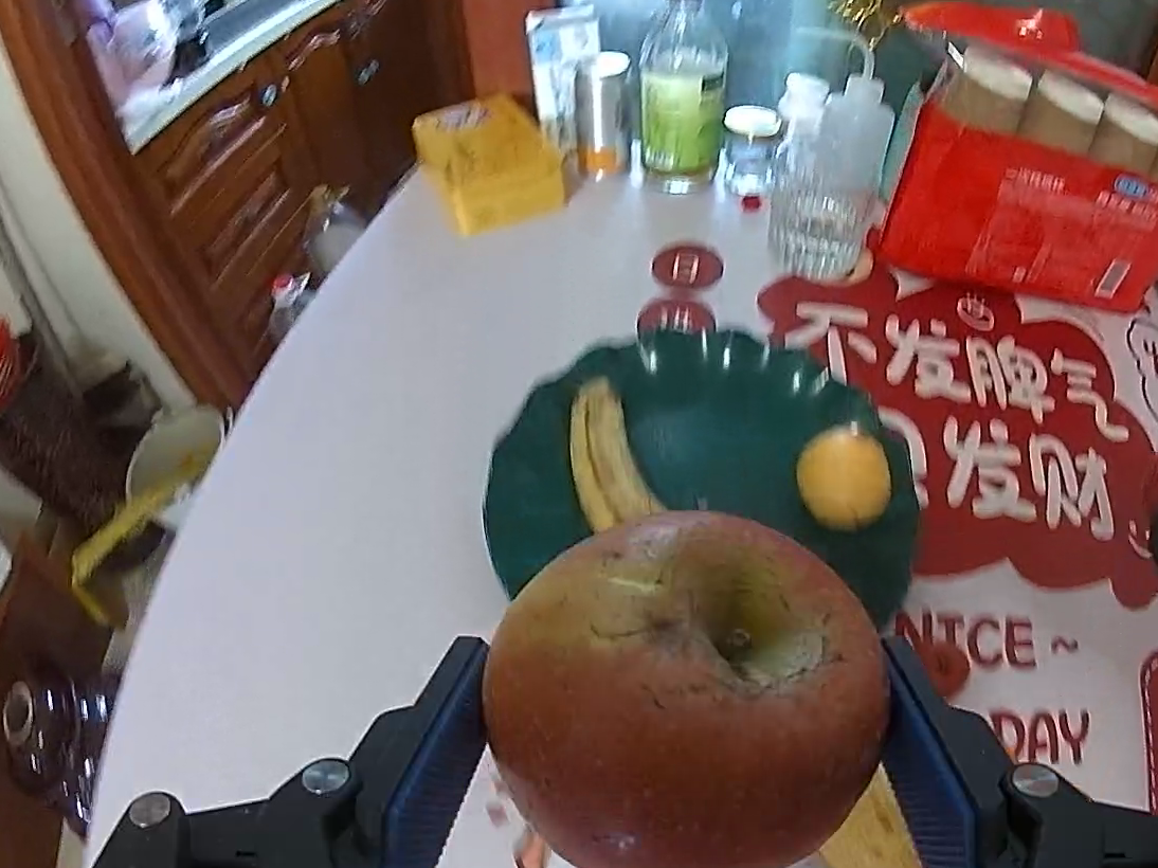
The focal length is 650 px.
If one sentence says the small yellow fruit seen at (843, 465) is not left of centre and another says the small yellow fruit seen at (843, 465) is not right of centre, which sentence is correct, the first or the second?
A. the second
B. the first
B.
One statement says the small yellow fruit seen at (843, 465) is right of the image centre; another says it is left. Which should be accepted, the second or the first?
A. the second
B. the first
B.
